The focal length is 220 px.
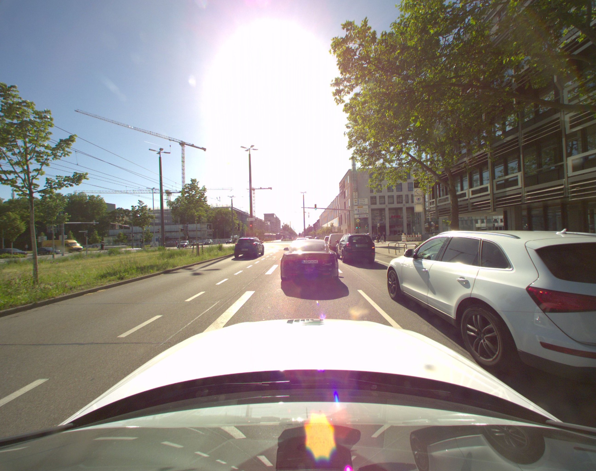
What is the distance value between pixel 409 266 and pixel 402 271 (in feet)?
1.24

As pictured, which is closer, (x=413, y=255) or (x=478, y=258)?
(x=478, y=258)

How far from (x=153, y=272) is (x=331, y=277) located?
7.74 meters

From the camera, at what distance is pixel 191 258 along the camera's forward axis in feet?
44.3

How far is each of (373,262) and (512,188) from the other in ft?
43.5

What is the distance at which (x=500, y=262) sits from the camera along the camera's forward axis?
2.60m

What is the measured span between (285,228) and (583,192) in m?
64.6

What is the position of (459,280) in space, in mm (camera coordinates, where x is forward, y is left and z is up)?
(3020, -2128, -624)

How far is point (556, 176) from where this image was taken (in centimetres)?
1460

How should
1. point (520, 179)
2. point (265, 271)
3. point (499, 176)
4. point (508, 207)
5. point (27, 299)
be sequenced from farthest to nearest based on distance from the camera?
point (499, 176) → point (508, 207) → point (520, 179) → point (265, 271) → point (27, 299)

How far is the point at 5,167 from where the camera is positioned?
20.5 ft

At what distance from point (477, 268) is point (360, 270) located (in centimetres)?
725

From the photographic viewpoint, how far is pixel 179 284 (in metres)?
7.53

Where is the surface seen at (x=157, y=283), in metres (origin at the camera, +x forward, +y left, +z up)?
(7.63, 4.95, -1.67)

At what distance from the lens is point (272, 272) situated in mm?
9845

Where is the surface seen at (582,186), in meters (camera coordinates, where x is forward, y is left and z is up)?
(12.51, -15.74, 2.62)

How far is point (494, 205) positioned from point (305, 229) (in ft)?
170

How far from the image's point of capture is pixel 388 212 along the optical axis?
2587 inches

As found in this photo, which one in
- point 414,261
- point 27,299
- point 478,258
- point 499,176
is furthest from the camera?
point 499,176

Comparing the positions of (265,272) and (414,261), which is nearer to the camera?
(414,261)

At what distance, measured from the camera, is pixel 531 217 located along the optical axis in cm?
1939

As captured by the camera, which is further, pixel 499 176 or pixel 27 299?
pixel 499 176

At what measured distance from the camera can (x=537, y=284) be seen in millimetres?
2133
